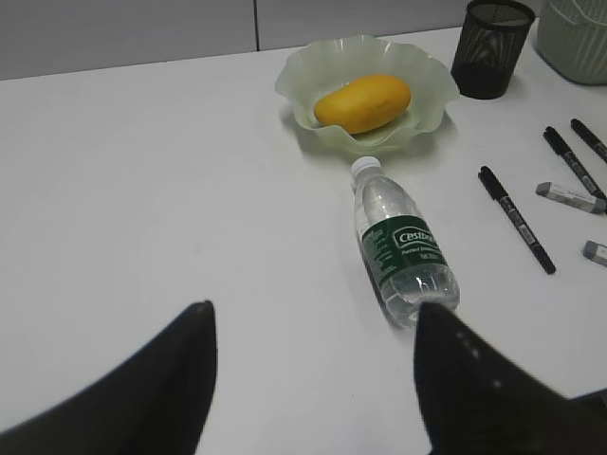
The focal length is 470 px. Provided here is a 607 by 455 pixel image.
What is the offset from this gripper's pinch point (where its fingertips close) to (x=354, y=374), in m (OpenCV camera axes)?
(0.036, 0.091, 0.241)

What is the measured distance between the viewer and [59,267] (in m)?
0.427

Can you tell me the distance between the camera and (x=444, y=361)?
0.096 m

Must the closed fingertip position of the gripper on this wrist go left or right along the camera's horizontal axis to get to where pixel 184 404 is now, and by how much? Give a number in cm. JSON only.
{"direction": "left", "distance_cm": 2.7}

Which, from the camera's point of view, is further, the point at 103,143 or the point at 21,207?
the point at 103,143

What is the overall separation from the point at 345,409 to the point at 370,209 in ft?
0.561

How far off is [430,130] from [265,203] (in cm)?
19.1

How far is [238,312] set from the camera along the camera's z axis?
1.301 ft

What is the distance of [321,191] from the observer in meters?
0.499

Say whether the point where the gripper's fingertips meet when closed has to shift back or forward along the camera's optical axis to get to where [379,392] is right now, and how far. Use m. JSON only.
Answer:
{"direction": "forward", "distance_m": 0.231}

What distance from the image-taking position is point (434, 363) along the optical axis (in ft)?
0.336

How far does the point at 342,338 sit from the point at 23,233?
32.1cm

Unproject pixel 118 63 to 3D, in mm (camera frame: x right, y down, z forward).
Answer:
(-261, -208, 662)

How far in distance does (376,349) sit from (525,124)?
1.216 ft

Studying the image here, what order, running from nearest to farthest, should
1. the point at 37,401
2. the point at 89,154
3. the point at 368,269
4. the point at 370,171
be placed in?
the point at 37,401 < the point at 368,269 < the point at 370,171 < the point at 89,154

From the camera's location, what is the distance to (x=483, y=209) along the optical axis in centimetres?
48.4

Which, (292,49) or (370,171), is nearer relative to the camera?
(370,171)

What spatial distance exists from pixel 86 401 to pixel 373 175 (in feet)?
1.328

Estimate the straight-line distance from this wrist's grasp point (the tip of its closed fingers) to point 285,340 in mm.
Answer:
269

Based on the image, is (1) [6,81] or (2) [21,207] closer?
(2) [21,207]

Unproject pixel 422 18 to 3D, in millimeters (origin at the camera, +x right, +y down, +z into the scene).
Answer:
(187, -303, 739)

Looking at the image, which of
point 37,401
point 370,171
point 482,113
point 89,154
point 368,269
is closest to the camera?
point 37,401

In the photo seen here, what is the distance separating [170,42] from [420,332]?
25.43 inches

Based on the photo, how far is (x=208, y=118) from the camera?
1.918 feet

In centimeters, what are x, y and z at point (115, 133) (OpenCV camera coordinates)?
(-22.5, -9.3, 56.2)

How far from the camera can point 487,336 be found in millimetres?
385

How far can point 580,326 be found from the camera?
393 mm
